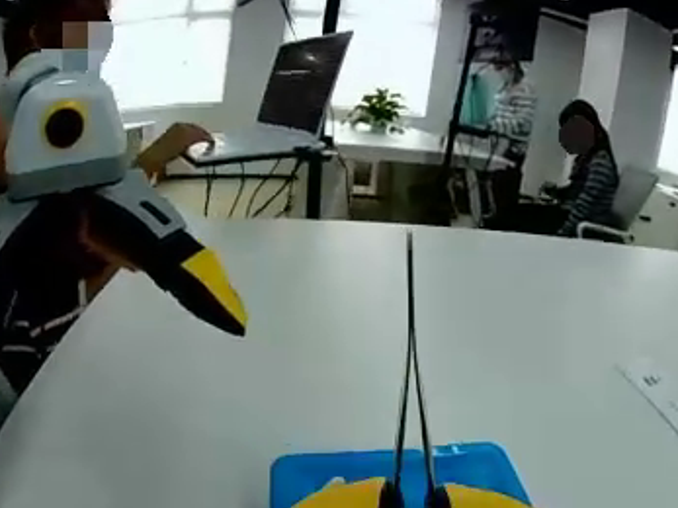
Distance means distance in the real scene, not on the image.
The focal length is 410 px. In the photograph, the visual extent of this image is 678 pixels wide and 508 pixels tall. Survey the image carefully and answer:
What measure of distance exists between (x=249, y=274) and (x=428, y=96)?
416.3 centimetres

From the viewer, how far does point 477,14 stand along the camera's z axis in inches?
66.09

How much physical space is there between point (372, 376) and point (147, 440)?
0.19 metres

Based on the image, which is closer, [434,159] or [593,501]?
[593,501]

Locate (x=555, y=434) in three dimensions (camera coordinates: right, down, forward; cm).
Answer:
(16.2, 13.7, 25.9)

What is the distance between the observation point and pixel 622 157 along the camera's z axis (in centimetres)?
336.9

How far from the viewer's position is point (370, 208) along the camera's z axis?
133.47 inches

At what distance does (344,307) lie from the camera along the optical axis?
440 mm

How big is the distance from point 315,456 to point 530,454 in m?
0.16

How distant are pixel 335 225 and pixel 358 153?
1484 millimetres

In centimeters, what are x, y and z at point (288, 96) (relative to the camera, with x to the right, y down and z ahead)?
(-12.7, -35.9, 89.7)

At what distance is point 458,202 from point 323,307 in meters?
2.06

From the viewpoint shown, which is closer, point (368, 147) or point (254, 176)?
point (368, 147)

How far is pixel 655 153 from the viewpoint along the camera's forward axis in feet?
10.92

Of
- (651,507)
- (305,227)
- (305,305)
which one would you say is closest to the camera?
(651,507)

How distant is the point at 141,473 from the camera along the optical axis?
0.22 m

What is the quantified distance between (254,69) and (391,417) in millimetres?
4461

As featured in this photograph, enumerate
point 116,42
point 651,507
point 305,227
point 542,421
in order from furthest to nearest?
1. point 116,42
2. point 305,227
3. point 542,421
4. point 651,507

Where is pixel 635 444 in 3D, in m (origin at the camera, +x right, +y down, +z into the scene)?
(0.231, 0.149, 0.238)

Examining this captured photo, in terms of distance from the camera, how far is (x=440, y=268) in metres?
0.56

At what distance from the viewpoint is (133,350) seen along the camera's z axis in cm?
34.3

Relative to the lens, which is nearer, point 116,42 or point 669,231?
point 669,231

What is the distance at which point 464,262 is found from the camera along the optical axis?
1.927 feet
